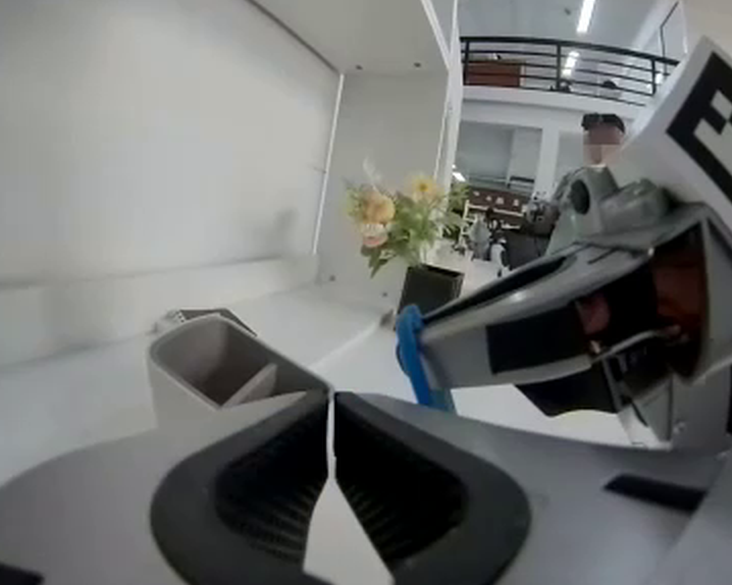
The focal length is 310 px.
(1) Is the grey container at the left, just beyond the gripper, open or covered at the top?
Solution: Open at the top
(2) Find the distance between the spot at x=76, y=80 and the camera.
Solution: 18.8 cm
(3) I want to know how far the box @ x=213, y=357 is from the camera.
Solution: 25.2 cm
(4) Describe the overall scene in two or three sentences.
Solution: A close-up robot gripper fills the bottom of the view, facing a white work surface with white panels around it. Another robotic arm reaches in from the right, and some items stand on the surface. Behind them is a bright indoor space with a person and an upper-level railing.
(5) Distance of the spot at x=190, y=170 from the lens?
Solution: 36.3 cm
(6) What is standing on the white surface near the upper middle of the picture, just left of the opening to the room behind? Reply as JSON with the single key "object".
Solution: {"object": "flowers in a dark pot"}
